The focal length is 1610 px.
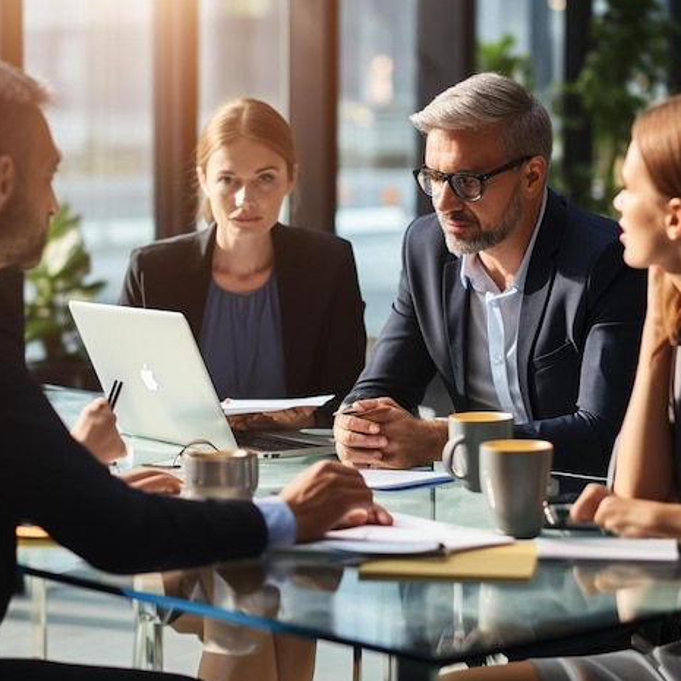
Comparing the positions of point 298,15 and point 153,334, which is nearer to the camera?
point 153,334

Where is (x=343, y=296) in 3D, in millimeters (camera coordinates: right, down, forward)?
(6, -97, 3540)

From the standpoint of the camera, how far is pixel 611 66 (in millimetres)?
8082

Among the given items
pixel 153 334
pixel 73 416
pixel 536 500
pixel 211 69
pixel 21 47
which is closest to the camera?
pixel 536 500

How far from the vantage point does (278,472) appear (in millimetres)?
2628

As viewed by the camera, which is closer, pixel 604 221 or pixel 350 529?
pixel 350 529

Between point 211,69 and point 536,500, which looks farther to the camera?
point 211,69

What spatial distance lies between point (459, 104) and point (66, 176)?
2509 mm

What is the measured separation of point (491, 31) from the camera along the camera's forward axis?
7575mm

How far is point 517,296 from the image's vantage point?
3.08 m

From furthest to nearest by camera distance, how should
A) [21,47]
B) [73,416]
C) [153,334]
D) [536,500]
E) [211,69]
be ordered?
[211,69]
[21,47]
[73,416]
[153,334]
[536,500]

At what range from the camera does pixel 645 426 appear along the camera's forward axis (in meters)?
2.21

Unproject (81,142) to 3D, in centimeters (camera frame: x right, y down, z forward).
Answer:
(-85, -65, 530)

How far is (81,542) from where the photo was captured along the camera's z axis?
181cm

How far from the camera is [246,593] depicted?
1.82m

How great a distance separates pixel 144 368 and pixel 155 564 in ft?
3.11

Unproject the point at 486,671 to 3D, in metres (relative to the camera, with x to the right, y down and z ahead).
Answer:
(0.19, 0.44, 2.14)

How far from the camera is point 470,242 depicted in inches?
120

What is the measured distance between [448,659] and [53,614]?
11.2 feet

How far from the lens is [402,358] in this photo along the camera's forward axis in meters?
3.25

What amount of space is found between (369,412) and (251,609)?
94 centimetres

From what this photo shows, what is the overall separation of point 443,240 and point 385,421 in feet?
2.26

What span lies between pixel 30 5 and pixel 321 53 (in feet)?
4.36
